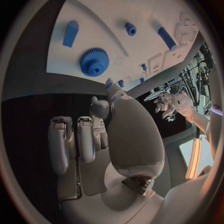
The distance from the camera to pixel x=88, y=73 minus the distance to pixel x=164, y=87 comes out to -1.052 m.
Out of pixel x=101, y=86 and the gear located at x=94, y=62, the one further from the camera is pixel x=101, y=86.
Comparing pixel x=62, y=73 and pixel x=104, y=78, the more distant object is pixel x=104, y=78.
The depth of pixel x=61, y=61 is 0.079 m.
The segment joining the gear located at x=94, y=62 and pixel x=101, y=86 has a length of 0.140 m.
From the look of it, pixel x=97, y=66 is 0.105 m from the camera.
